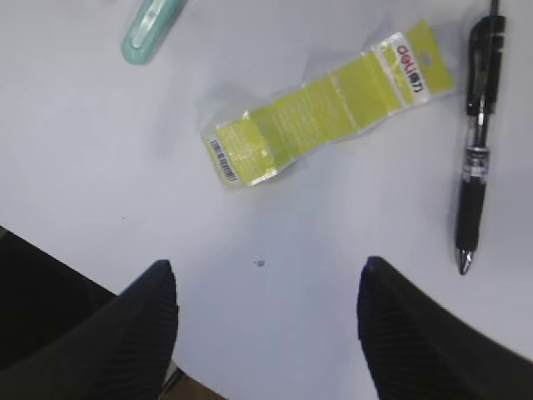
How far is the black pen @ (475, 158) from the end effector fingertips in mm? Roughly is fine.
around 153 millimeters

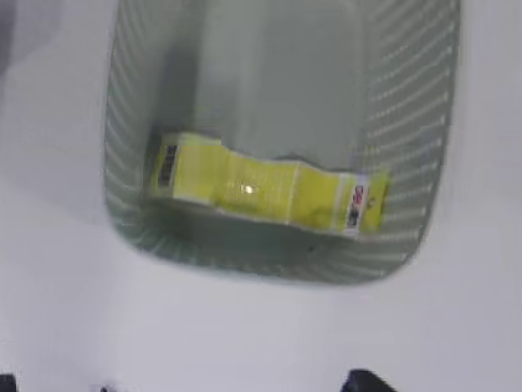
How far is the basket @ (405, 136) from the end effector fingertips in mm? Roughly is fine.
around 294 millimeters

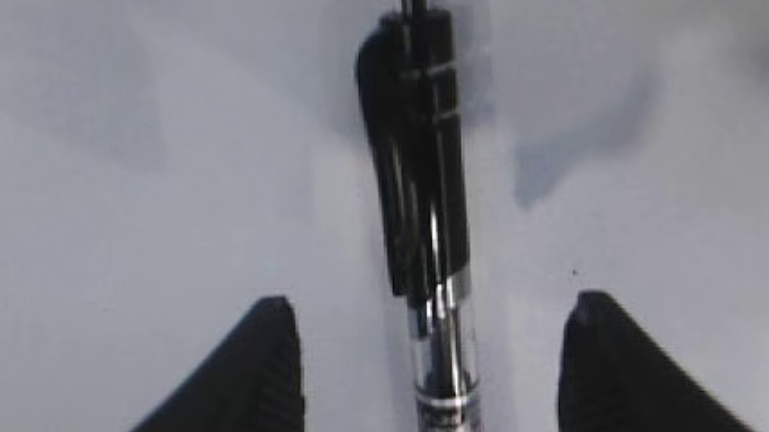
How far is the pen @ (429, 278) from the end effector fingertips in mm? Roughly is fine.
around 25 millimeters

